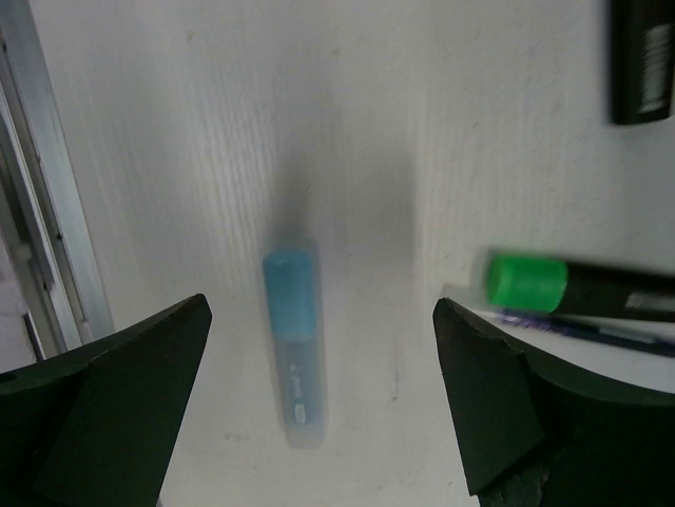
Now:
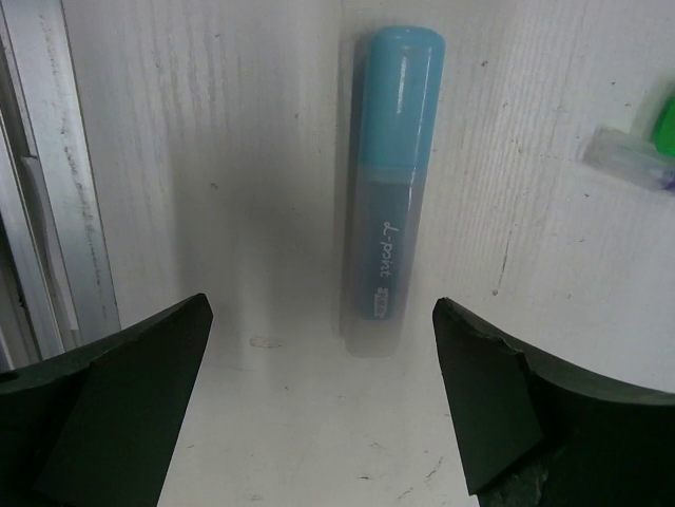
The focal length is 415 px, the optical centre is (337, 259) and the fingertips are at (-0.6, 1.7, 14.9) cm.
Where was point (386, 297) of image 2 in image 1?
[303, 410]
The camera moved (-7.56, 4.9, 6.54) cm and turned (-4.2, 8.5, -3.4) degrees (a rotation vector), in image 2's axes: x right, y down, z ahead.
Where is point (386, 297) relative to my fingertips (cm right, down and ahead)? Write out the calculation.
Match in image 1: (303, 410)
Lens distortion: small
With the camera's turn undone = (303, 410) rotated by (4.2, -8.5, 3.4) degrees = (233, 376)
Disparity in x = 233 - 386 = -153 px
Pixels from centre = 233 - 337 = -104 px
Depth = (focal length * move right - pixels from centre * move ahead) / disparity = (415 * (-7.56) - (-104) * 6.54) / (-153) = (-3137.4 - (-680.16)) / (-153) = -2457.24 / (-153) = 16.1 cm
Right of the camera = (x - centre x) * depth / focal length = (386 - 337) * 16.1 / 415 = 1.9 cm
Down from the camera = (y - centre y) * depth / focal length = (297 - 259) * 16.1 / 415 = 1.5 cm
Offset = (right, down, depth) - fingertips = (1.9, 1.5, 16.1) - (-0.6, 1.7, 14.9) = (2.5, -0.2, 1.2) cm
Between the fingers? maybe
